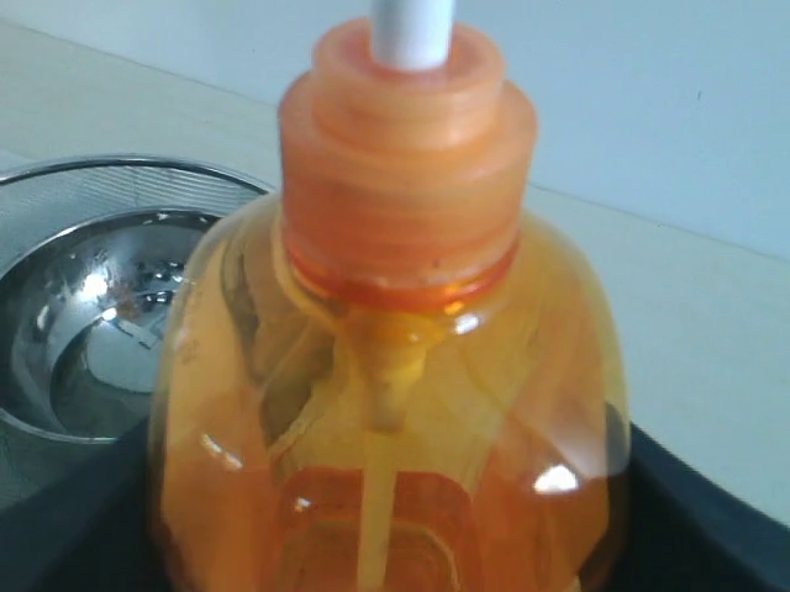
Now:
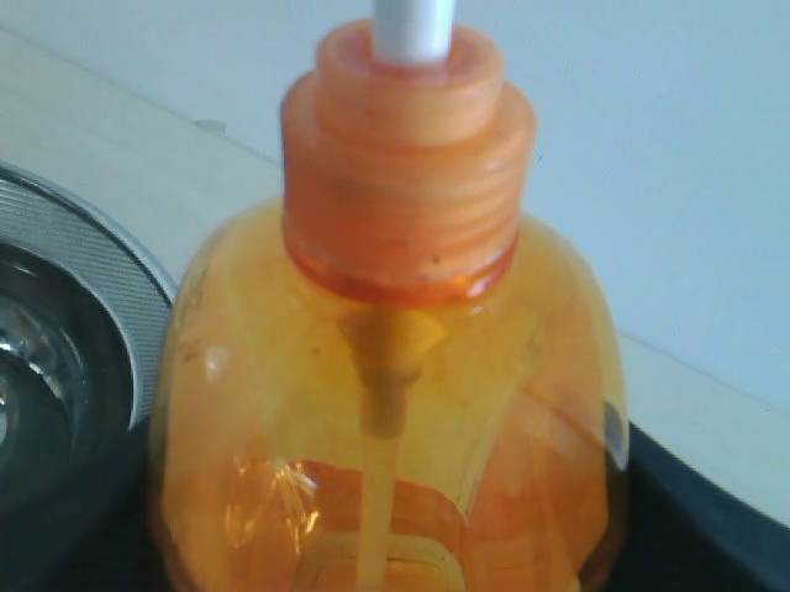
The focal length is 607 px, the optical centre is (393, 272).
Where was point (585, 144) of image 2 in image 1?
[742, 70]
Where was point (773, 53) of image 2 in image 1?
out of view
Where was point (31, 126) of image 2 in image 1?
[254, 157]
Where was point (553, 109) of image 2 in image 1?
[696, 41]
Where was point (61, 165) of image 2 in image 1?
[273, 181]
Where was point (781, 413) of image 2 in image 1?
out of view
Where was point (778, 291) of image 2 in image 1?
out of view
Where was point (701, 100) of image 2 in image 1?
out of view
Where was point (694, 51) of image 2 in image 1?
out of view
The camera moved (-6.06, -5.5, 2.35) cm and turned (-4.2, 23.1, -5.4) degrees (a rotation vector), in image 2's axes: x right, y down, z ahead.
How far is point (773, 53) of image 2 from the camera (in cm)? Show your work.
Match in image 1: out of view, so can't triangulate
Depth ≈ 33.2 cm
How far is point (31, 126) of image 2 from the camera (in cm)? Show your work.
Match in image 1: (254, 157)
Lens distortion: small
With the camera's turn undone = (254, 157) rotated by (4.2, -23.1, 5.4) degrees = (-36, 52)
Disparity in y = 52 - 126 = -74 px
Pixels from centre = 52 - 272 = -220 px
Depth = (focal length * move down - pixels from centre * move ahead) / disparity = (607 * (-5.5) - (-220) * 2.35) / (-74) = (-3338.5 - (-517)) / (-74) = -2821.5 / (-74) = 38.1 cm
